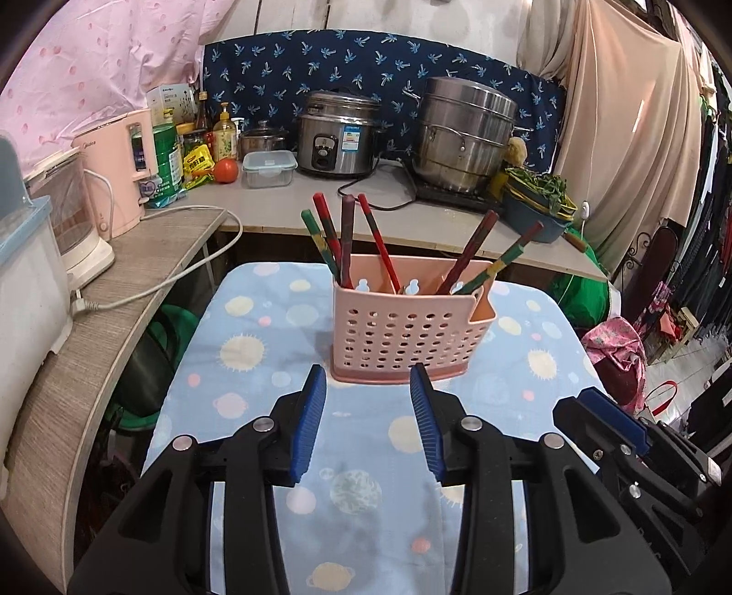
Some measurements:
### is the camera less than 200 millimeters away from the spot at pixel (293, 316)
No

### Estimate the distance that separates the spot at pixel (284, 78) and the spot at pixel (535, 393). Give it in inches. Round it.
The distance is about 46 inches.

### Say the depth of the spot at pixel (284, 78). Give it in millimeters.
Looks like 764 millimeters.

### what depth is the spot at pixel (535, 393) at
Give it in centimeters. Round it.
Close to 34 centimeters.

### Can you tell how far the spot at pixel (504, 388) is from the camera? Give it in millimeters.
Roughly 345 millimeters.

